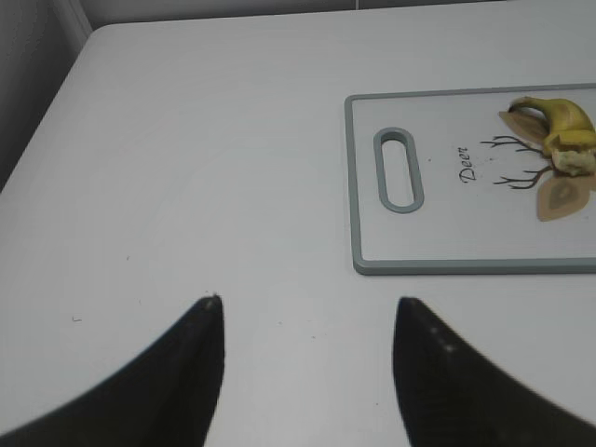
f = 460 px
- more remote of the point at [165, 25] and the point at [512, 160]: the point at [165, 25]
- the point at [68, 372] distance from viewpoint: 0.35 meters
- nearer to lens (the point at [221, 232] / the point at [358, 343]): the point at [358, 343]
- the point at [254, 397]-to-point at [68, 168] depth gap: 0.17 meters
